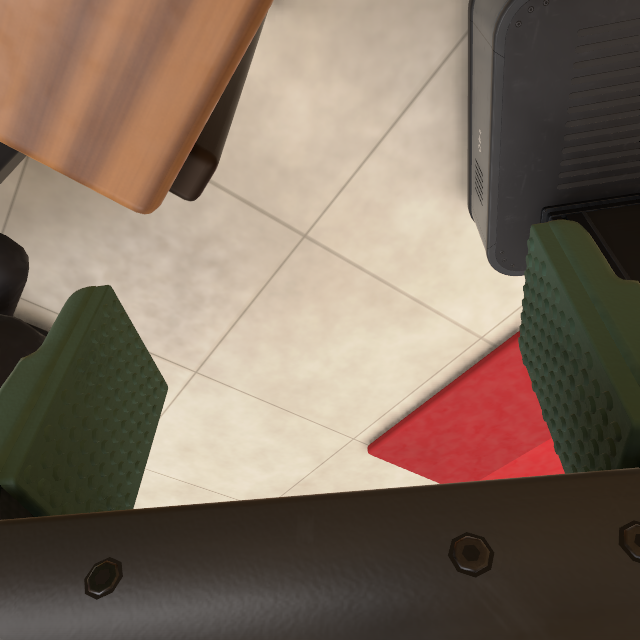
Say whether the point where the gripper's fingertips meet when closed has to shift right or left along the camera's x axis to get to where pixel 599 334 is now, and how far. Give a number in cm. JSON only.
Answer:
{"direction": "right", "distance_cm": 4.5}

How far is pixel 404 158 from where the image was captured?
1.15 meters

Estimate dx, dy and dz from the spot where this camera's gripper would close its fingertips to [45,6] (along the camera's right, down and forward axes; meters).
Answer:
(-0.164, -0.186, 0.187)

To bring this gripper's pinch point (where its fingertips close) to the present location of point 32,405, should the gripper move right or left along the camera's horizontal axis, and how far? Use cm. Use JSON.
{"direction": "left", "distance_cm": 5.4}

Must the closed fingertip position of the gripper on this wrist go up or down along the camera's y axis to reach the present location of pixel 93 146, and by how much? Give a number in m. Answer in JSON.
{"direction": "up", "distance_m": 0.122}

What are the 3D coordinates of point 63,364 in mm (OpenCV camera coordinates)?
(-51, 9, 106)

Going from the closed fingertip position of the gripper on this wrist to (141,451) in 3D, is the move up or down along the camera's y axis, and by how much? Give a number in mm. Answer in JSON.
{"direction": "down", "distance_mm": 32}

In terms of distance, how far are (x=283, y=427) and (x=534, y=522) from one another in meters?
1.78

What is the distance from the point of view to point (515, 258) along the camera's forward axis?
101.2cm

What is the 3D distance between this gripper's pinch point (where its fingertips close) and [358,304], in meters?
1.30

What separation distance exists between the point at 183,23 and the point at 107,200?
990 millimetres

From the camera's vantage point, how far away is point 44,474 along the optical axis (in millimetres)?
94

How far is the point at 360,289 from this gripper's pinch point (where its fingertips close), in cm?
126.8

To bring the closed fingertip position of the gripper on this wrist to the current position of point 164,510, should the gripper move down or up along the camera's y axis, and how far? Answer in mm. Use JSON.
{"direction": "down", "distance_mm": 26}

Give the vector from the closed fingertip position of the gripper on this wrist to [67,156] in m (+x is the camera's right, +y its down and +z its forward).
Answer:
(-0.182, -0.116, 0.251)

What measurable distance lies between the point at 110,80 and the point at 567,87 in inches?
27.78

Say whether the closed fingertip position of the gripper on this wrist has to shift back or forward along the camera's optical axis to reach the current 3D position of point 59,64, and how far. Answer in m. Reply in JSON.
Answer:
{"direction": "forward", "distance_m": 0.209}

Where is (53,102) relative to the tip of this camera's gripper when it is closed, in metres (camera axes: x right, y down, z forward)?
(-0.179, -0.144, 0.225)

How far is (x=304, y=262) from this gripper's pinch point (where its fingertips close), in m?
1.21

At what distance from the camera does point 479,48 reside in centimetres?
86.3
